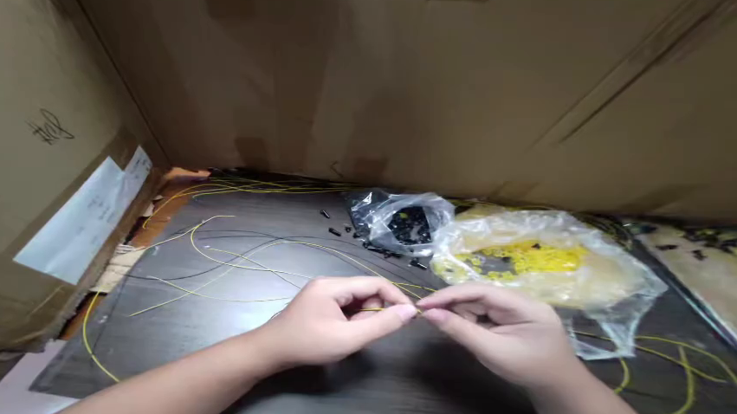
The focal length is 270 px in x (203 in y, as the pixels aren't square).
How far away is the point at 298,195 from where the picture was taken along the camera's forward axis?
499 millimetres

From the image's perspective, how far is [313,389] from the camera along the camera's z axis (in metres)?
0.23

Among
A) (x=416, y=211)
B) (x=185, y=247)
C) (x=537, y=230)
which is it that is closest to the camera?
(x=185, y=247)

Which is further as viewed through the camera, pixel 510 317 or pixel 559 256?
pixel 559 256

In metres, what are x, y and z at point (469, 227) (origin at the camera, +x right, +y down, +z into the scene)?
(0.139, 0.043, 0.439)

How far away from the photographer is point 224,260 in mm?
335

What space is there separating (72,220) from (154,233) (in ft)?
0.39

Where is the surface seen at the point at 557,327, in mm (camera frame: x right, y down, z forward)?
(130, 114, 212)

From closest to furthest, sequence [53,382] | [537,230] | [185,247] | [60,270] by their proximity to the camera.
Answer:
1. [53,382]
2. [60,270]
3. [185,247]
4. [537,230]

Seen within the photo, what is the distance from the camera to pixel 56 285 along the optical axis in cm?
22.0

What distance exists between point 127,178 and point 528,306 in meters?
0.51

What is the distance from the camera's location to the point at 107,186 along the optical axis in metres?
0.31

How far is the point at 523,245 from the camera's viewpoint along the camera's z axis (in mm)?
479

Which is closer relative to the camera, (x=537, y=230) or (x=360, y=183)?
(x=537, y=230)

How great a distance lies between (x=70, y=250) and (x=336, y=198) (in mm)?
398

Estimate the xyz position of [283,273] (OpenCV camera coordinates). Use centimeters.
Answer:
(-11.1, 11.6, 33.8)

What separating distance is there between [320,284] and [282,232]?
0.23 meters

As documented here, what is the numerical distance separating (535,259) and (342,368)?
354 millimetres

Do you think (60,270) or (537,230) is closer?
(60,270)

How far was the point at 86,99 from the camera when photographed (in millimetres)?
289

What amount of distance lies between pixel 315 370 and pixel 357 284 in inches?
6.13

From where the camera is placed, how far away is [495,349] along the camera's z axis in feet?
0.65

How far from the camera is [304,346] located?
17.2cm
